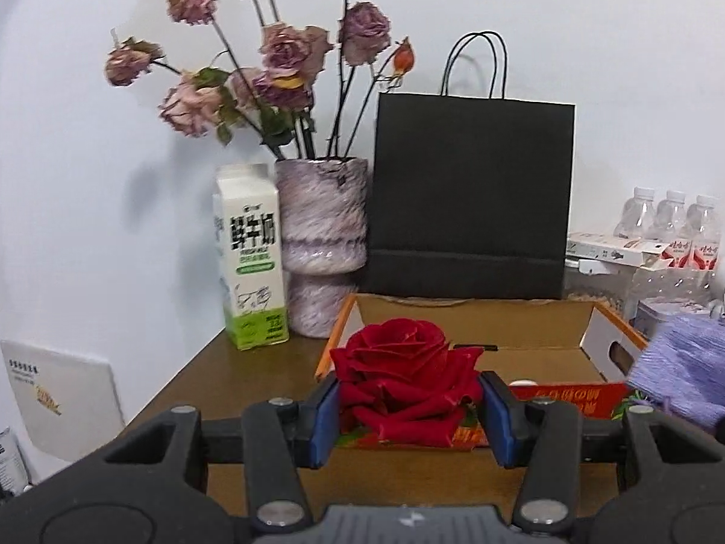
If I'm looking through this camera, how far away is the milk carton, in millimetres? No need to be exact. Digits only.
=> 534
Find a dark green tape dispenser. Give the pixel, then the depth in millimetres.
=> not visible
